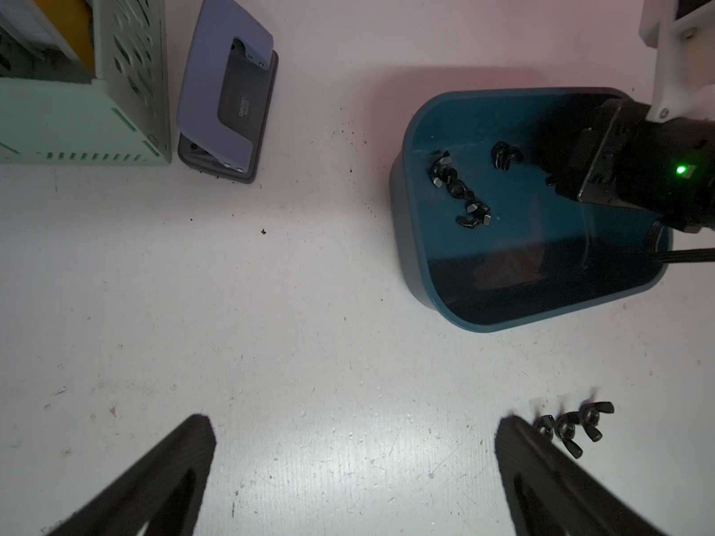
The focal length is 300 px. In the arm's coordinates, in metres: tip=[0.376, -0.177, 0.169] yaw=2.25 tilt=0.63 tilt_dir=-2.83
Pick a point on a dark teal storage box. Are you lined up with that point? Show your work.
Dark teal storage box: at (556, 259)
Spot straight below the gripper: (305, 352)
Offset right in the picture: about 0.255 m
Offset up in the picture: about 0.077 m
Picture right, in the arm's axes = (cos(yaw), sin(yaw)) = (cos(2.25), sin(2.25)) = (-0.628, 0.778)
Picture up, in the arm's axes = (-sin(yaw), cos(yaw)) = (-0.778, -0.628)
Move = offset right * picture right + offset up * picture up = 0.255 * (-0.628, 0.778) + 0.077 * (-0.778, -0.628) = (-0.220, 0.150) m
New position = tip + move = (0.376, -0.177) + (-0.220, 0.150) = (0.156, -0.027) m
Length of the move = sqrt((-0.220)^2 + 0.150^2) = 0.266 m
Lined up (within 0.02 m)? 0.266 >= 0.02, so no
